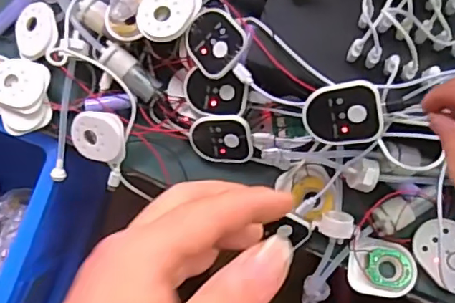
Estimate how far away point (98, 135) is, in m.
0.482
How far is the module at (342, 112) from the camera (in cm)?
40.0
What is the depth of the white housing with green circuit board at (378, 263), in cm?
46.0
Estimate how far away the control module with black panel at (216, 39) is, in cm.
45.1
